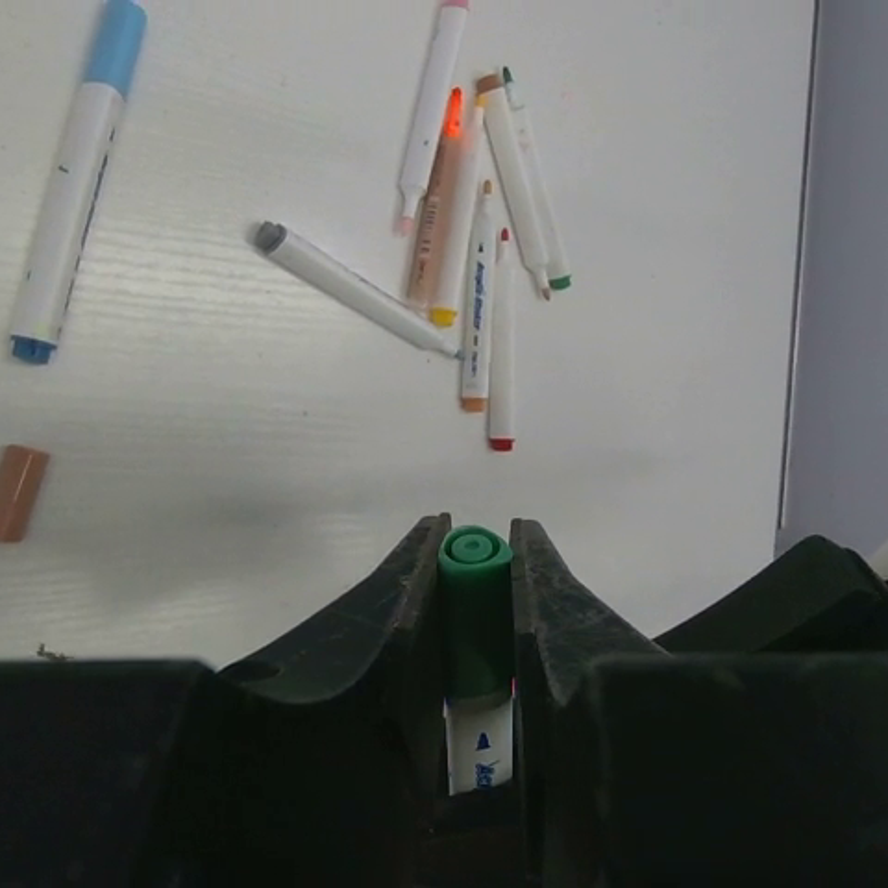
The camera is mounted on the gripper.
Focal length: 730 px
Prompt: How long is the white pen barrel @ (78,174) please in cm? Leave out the unit.
Response: 8.6

